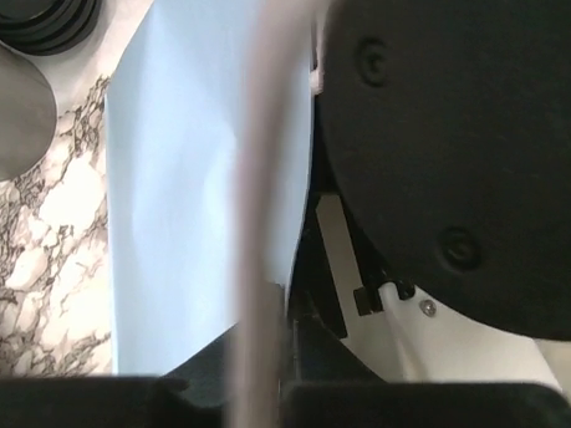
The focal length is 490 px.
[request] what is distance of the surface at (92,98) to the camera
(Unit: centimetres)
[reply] 39.2 centimetres
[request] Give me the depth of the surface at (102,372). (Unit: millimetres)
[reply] 384 millimetres
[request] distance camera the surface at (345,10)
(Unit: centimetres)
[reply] 6.6 centimetres
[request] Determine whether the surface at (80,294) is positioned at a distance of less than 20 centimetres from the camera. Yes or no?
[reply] No
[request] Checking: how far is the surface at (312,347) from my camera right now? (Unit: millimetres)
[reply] 94 millimetres
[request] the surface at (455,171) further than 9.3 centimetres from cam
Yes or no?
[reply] No
